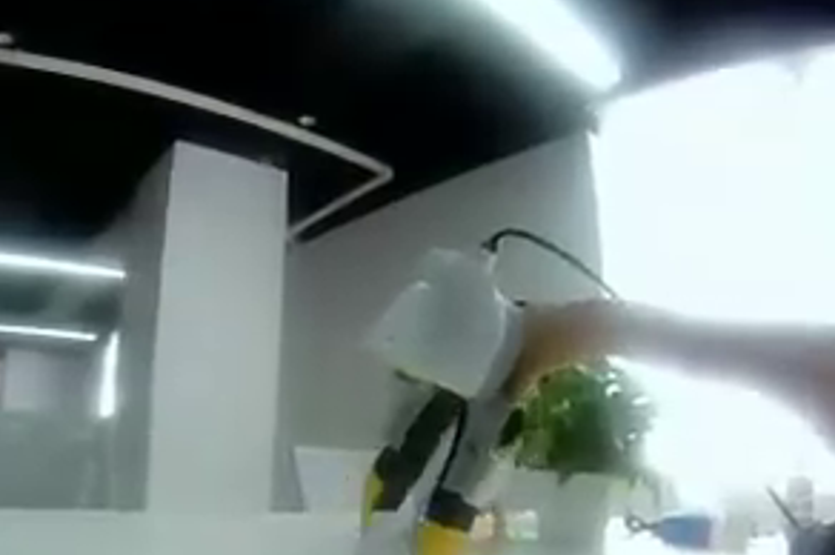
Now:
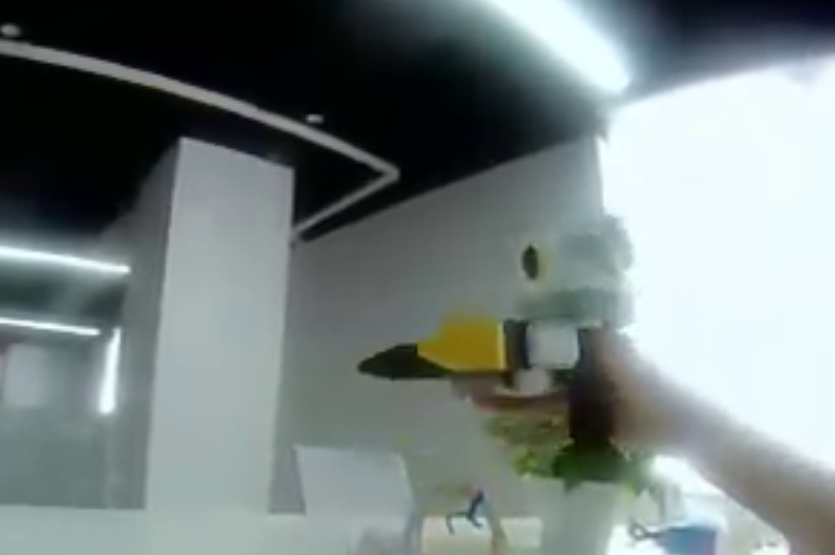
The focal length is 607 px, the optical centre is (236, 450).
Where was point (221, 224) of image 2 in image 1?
[216, 227]
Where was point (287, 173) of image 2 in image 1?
[281, 175]
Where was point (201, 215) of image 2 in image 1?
[196, 219]
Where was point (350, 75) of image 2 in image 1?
[342, 77]
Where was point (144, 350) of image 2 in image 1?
[142, 354]
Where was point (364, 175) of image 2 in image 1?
[358, 176]
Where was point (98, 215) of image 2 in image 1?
[93, 221]
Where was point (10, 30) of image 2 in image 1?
[3, 38]
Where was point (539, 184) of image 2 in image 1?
[530, 181]
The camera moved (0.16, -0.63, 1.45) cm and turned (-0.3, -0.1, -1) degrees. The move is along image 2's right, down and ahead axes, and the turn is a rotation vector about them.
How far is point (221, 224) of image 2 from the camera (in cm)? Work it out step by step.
In image 1: (216, 227)
Lens distortion: too large to triangulate
Depth ≈ 312.2 cm
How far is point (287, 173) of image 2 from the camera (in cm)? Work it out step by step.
In image 1: (281, 175)
Lens distortion: too large to triangulate
Depth ≈ 323.6 cm
